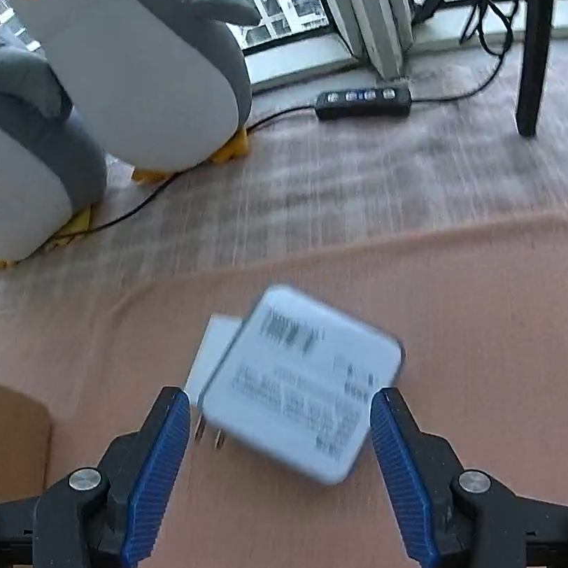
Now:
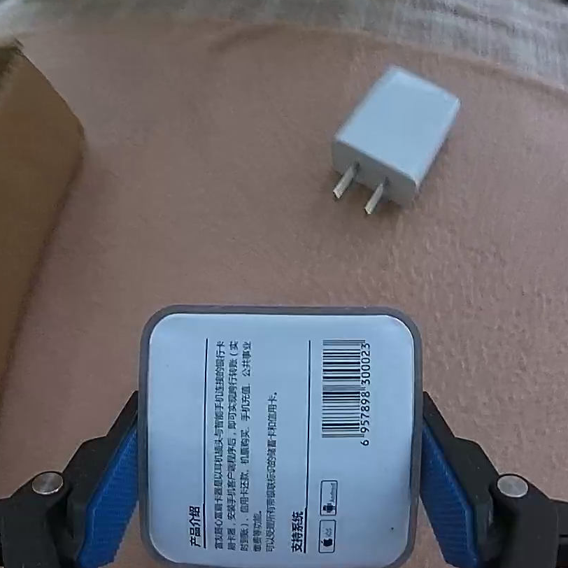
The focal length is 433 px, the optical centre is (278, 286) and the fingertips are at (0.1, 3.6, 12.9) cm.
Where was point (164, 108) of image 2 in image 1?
[91, 380]
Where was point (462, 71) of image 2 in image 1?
[291, 274]
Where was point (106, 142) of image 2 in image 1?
[63, 415]
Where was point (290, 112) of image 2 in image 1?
[167, 367]
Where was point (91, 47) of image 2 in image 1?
[40, 333]
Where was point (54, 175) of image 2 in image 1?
[36, 445]
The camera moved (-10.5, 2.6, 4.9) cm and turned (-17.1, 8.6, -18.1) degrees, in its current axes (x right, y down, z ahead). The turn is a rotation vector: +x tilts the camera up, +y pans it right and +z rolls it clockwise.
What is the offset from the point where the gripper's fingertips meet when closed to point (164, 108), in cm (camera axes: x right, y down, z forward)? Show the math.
Match in image 1: (91, 380)
Lens distortion: too large to triangulate
Depth by eye ~ 19.0 cm
Right of the camera ~ -5.5 cm
Down from the camera ~ -8.5 cm
From the fingertips = (right, down, depth) - fingertips = (-5.5, -8.5, 19.0) - (0.1, 3.6, 12.9) = (-5.6, -12.1, 6.1) cm
Is that point where the fingertips would close? no
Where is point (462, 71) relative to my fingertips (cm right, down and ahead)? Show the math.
Match in image 1: (291, 274)
Lens distortion: too large to triangulate
Depth by eye ~ 18.1 cm
Right of the camera ~ 9.1 cm
Down from the camera ~ -10.7 cm
From the fingertips = (right, down, depth) - fingertips = (9.1, -10.7, 18.1) - (0.1, 3.6, 12.9) = (9.0, -14.3, 5.2) cm
Is that point where the fingertips would close? no
